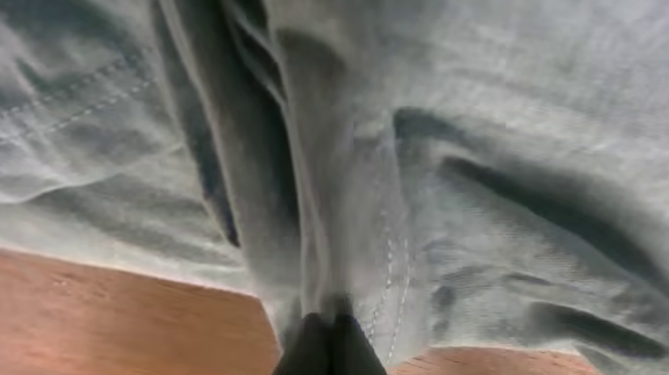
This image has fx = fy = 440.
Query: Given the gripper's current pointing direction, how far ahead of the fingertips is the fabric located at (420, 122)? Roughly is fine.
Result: 2 centimetres
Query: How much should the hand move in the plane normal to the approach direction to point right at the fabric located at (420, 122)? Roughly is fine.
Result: 2 centimetres right and 4 centimetres up
